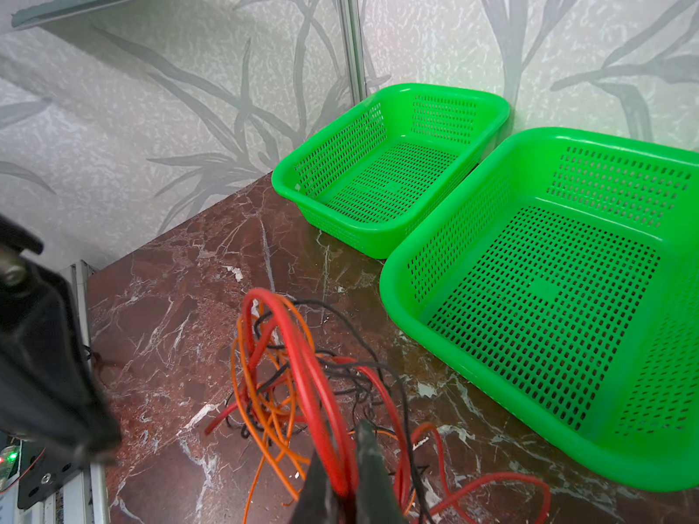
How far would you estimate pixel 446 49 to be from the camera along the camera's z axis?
21.54 inches

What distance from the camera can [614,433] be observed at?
10.36 inches

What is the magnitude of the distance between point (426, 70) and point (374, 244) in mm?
409

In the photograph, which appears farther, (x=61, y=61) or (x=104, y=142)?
(x=104, y=142)

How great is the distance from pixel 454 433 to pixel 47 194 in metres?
0.734

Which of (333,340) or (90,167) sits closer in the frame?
(333,340)

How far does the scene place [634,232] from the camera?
0.403 metres

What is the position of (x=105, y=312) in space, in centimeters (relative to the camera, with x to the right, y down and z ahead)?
(-41.2, 8.0, 48.8)

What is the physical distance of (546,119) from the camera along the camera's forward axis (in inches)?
18.86

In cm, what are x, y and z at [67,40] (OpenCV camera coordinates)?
(-43.3, -31.8, 44.3)

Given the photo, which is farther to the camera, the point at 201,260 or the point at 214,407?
the point at 201,260

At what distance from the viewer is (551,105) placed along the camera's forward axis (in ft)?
1.516

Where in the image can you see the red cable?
(310, 385)

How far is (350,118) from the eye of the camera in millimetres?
571

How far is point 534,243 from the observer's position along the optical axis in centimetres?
42.1

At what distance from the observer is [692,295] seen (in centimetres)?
30.3

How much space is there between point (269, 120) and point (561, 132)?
0.568 meters

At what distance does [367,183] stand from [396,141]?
0.143 metres
